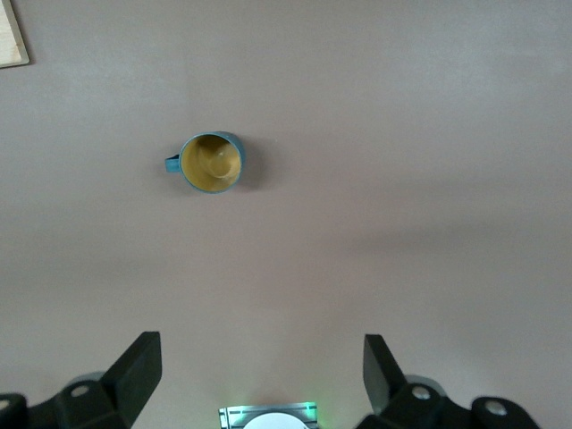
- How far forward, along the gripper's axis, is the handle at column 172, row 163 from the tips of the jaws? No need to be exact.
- Roughly 0.32 m.
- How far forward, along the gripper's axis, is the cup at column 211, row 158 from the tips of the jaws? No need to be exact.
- Roughly 0.40 m.
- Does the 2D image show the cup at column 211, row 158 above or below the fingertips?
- In the 2D image, the cup at column 211, row 158 is above the fingertips.
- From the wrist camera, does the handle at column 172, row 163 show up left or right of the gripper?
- Left, that's it.
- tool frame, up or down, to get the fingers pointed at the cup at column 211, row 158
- It's up in the gripper's frame.
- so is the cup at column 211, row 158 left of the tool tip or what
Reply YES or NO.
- YES
